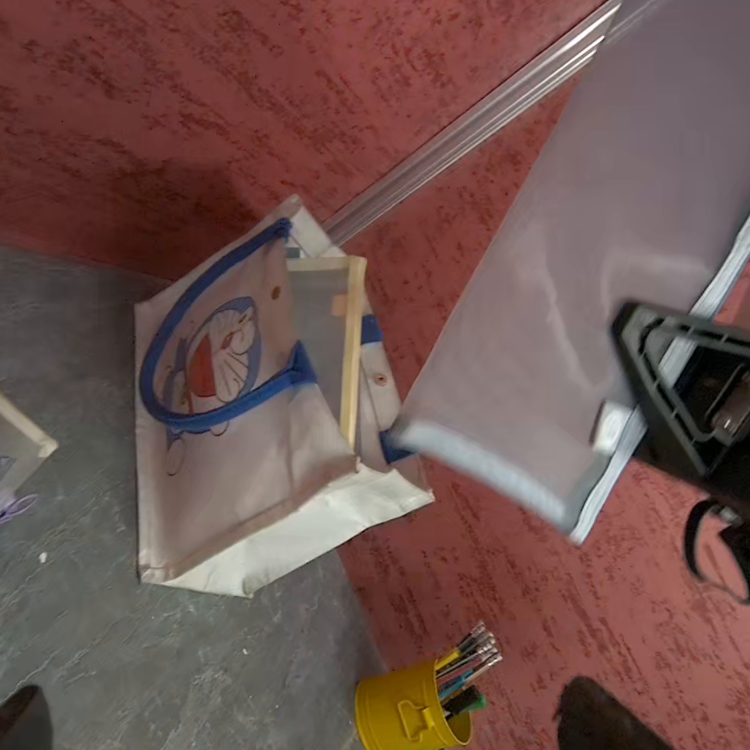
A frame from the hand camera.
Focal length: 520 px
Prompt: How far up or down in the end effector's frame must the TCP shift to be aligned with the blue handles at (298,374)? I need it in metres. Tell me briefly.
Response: Move the gripper 0.066 m down.

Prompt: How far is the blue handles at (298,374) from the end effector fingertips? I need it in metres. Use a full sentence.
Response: The distance separating the blue handles at (298,374) from the fingertips is 0.314 m.

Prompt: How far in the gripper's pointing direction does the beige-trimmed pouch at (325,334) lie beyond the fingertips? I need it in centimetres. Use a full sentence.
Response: The forward distance from the fingertips along the gripper's pointing direction to the beige-trimmed pouch at (325,334) is 43.5 cm.

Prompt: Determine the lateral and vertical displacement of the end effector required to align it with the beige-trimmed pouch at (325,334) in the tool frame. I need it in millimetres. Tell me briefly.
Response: Move 19 mm to the right and 79 mm down.

